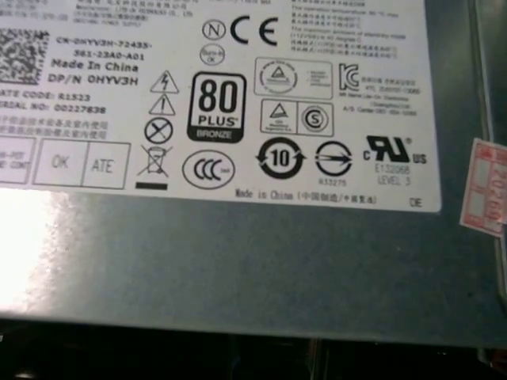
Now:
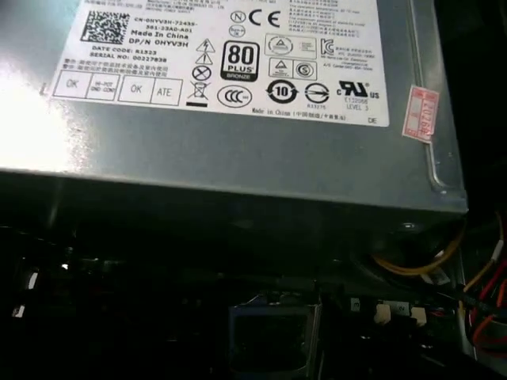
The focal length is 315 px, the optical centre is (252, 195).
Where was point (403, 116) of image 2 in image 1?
[462, 193]
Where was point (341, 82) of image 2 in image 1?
[369, 138]
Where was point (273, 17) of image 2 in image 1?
[267, 29]
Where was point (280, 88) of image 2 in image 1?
[277, 152]
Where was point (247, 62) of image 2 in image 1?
[228, 108]
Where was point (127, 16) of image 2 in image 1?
[46, 35]
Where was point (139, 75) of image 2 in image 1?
[65, 138]
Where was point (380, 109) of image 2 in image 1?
[428, 183]
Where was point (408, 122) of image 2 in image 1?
[469, 202]
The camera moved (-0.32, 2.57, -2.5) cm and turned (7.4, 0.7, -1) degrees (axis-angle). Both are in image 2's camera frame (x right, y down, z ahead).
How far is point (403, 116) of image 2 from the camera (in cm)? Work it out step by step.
In image 1: (462, 193)
Lens distortion: small
Without the rotation = (462, 193) rotated by (-7.4, -0.7, 1) degrees = (458, 237)
Parallax in y = 237 - 116 = 121 px
Pixels from centre = 237 - 195 = 42 px
Depth = (focal length × move down - pixels from centre × move ahead) / parallax = (315 × 2.57 - 42 × (-2.5)) / 121 = (809.55 - (-105)) / 121 = 914.55 / 121 = 7.6 cm
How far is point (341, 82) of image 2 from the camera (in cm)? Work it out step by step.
In image 1: (369, 138)
Lens distortion: small
Without the rotation = (369, 138) rotated by (-7.4, -0.7, 1) degrees = (364, 181)
Parallax in y = 181 - 82 = 99 px
Pixels from centre = 181 - 195 = -14 px
Depth = (focal length × move down - pixels from centre × move ahead) / parallax = (315 × 2.57 - (-14) × (-2.5)) / 99 = (809.55 - 35) / 99 = 774.55 / 99 = 7.8 cm
